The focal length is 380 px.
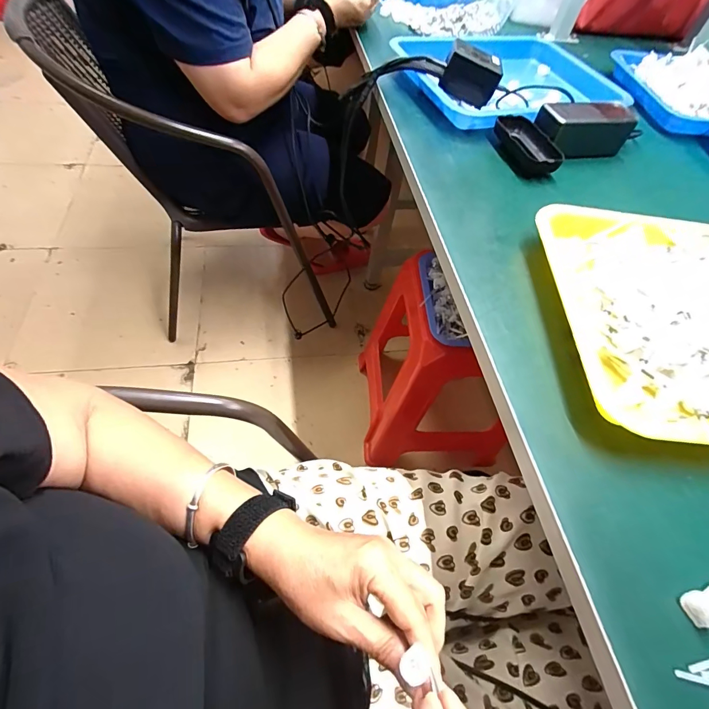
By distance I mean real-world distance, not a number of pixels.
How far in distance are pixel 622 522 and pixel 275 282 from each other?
1279 millimetres

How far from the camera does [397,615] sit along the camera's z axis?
0.240 metres

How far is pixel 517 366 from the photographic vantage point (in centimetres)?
32.2

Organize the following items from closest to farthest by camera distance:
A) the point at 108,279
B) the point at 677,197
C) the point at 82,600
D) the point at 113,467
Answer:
the point at 82,600 < the point at 113,467 < the point at 677,197 < the point at 108,279

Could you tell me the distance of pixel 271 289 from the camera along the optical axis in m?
1.357

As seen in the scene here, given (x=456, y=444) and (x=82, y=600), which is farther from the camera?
(x=456, y=444)

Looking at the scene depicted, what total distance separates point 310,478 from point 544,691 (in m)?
0.306

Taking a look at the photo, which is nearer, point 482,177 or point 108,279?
point 482,177

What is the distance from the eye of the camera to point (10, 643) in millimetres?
173

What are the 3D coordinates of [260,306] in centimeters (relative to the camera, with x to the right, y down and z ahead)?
(-30.2, -15.5, 122.9)

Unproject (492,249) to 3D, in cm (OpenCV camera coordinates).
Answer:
(14.8, -11.3, 41.1)

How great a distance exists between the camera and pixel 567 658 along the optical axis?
388 millimetres

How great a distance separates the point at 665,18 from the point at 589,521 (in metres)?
1.154

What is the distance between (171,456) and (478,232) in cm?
37.5

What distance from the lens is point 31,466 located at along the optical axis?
0.221 metres

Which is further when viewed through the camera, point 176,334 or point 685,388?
point 176,334

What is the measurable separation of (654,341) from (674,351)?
0.016 metres

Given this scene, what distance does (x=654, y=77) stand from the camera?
2.192 ft

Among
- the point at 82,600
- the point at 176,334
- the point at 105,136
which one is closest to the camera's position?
the point at 82,600

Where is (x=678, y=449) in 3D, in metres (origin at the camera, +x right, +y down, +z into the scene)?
(0.248, 0.073, 0.294)

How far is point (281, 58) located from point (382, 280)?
0.745 metres

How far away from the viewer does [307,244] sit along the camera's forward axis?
1.244 m

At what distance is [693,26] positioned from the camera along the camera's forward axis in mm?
847
